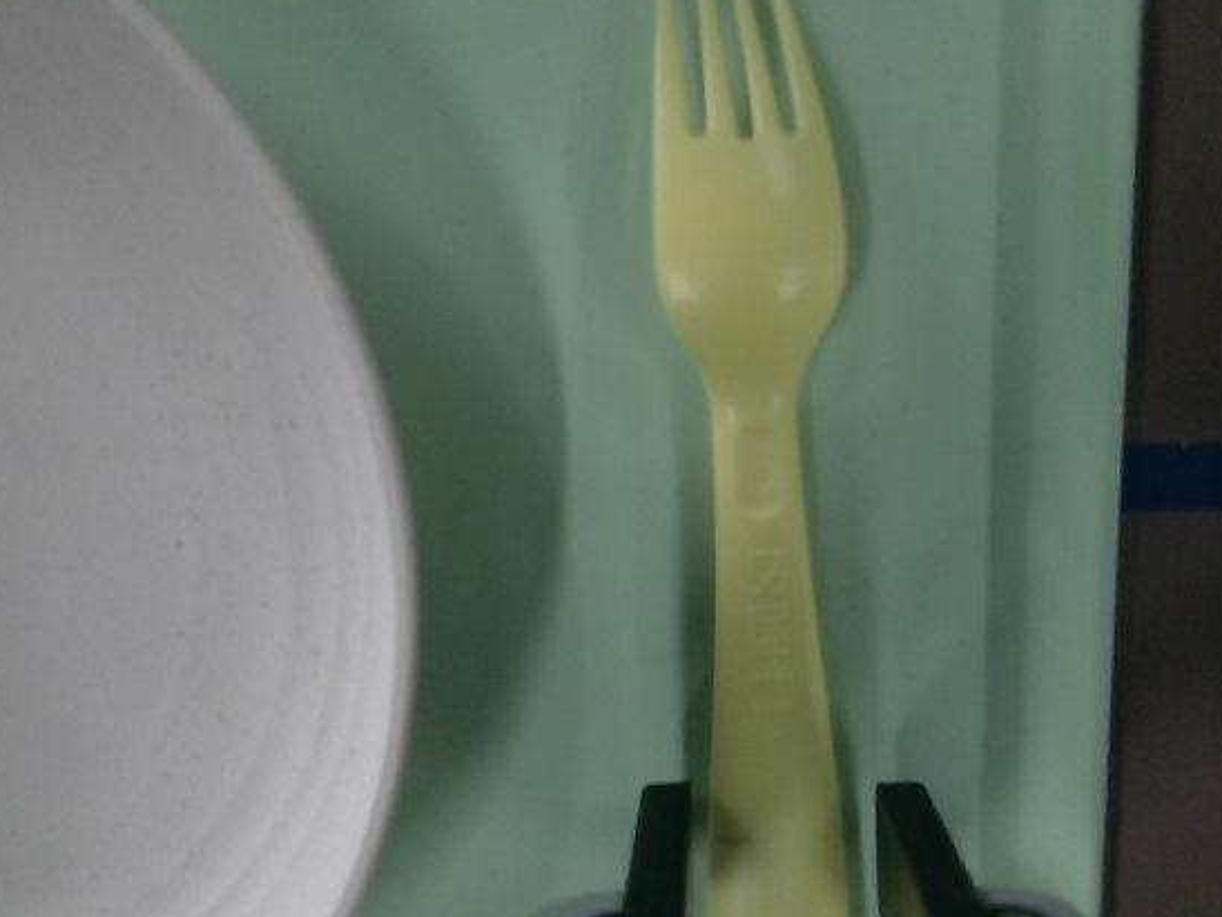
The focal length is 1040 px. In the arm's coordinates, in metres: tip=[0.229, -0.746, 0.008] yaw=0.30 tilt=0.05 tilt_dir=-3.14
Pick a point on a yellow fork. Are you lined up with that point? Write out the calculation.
Yellow fork: at (750, 226)
Where the gripper would land: (784, 849)
Error right in the picture ≈ -0.003 m
Error up in the picture ≈ 0.095 m
Picture right, in the arm's axes = (cos(yaw), sin(yaw)) = (cos(0.30), sin(0.30)) = (0.955, 0.296)
Picture up, in the arm's axes = (-sin(yaw), cos(yaw)) = (-0.296, 0.955)
Move = error right * picture right + error up * picture up = -0.003 * (0.955, 0.296) + 0.095 * (-0.296, 0.955) = (-0.031, 0.090) m
Target = tip + move = (0.229, -0.746) + (-0.031, 0.090) = (0.198, -0.656) m
Distance to move = sqrt((-0.031)^2 + 0.090^2) = 0.095 m
Lined up (within 0.02 m)? 0.095 >= 0.02, so no
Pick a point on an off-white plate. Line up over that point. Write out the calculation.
Off-white plate: at (204, 616)
Where the gripper would land: (784, 849)
Error right in the picture ≈ -0.088 m
Error up in the picture ≈ 0.039 m
Picture right, in the arm's axes = (cos(yaw), sin(yaw)) = (cos(0.30), sin(0.30)) = (0.955, 0.296)
Picture up, in the arm's axes = (-sin(yaw), cos(yaw)) = (-0.296, 0.955)
Move = error right * picture right + error up * picture up = -0.088 * (0.955, 0.296) + 0.039 * (-0.296, 0.955) = (-0.096, 0.011) m
Target = tip + move = (0.229, -0.746) + (-0.096, 0.011) = (0.133, -0.735) m
Distance to move = sqrt((-0.096)^2 + 0.011^2) = 0.097 m
Lined up before moving (within 0.02 m)? 0.097 >= 0.02, so no
